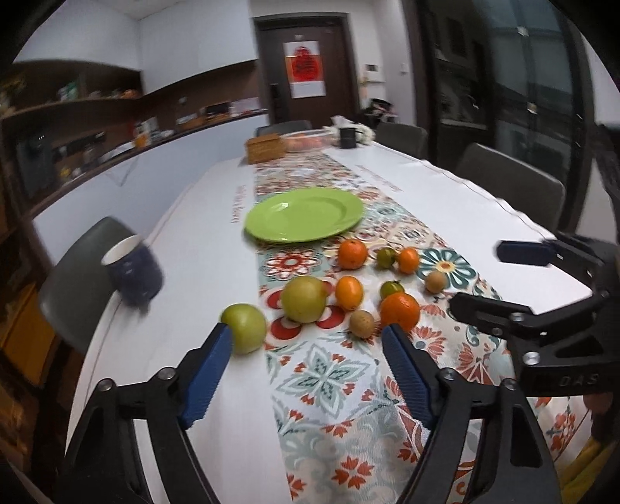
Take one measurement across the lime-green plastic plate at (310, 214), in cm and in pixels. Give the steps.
Real span ≈ 21.7 cm
Opposite edges: (245, 221), (363, 209)
Span in pixels = √((363 - 245)² + (221 - 209)²) = 119 px
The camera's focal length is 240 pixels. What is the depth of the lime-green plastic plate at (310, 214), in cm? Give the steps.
Distance from the camera = focal length × real span / span in pixels = 240 × 21.7 / 119 = 43.8 cm
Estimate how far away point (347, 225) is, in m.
0.371
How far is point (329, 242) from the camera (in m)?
0.376
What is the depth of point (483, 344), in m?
0.188
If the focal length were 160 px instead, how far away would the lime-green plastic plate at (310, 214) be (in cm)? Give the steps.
Distance from the camera = focal length × real span / span in pixels = 160 × 21.7 / 119 = 29.2 cm
